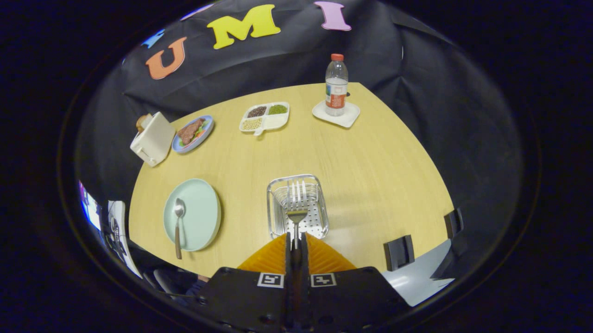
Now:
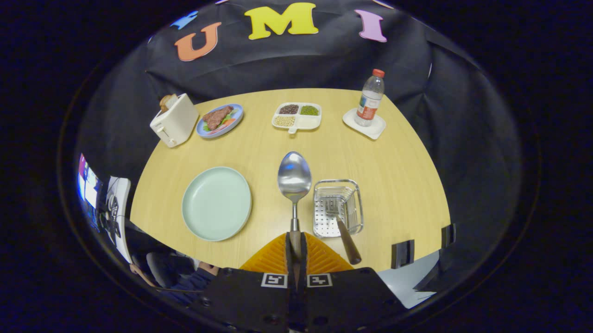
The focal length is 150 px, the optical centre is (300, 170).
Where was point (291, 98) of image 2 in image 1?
[259, 100]
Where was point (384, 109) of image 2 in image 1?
[359, 96]
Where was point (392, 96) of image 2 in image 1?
[368, 84]
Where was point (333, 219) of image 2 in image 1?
[306, 221]
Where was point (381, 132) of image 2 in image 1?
[355, 118]
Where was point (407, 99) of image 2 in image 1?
[385, 84]
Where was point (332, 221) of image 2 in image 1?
[305, 224]
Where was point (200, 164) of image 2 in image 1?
[178, 178]
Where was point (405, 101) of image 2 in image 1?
[383, 88]
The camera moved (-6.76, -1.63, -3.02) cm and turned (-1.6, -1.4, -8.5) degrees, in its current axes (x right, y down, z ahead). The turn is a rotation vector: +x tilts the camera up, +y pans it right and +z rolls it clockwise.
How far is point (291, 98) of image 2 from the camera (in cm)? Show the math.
Match in image 1: (259, 100)
Lens distortion: too large to triangulate
Estimated depth ~ 60.1 cm
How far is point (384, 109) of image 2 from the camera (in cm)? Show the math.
Match in image 1: (359, 96)
Lens distortion: too large to triangulate
Estimated depth ~ 54.8 cm
